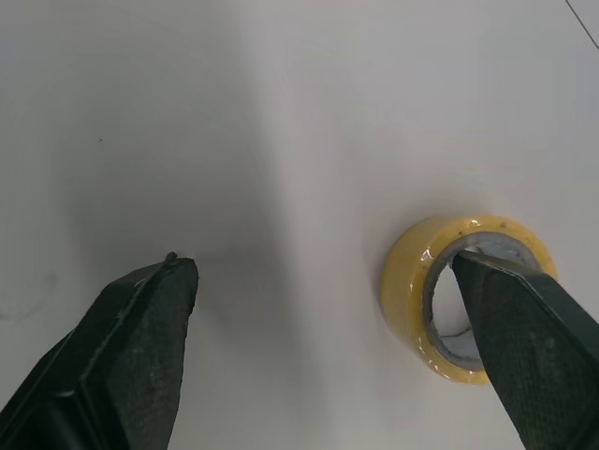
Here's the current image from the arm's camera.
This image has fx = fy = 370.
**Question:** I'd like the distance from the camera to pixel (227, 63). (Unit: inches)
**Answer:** 3.7 inches

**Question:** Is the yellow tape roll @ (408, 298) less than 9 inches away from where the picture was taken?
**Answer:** Yes

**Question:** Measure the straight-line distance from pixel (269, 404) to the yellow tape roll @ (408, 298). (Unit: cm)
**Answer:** 5.0 centimetres

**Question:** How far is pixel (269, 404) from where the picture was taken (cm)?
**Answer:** 10.5 centimetres

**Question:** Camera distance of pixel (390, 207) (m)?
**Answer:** 0.108 metres

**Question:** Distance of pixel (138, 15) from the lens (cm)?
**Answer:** 8.8 centimetres

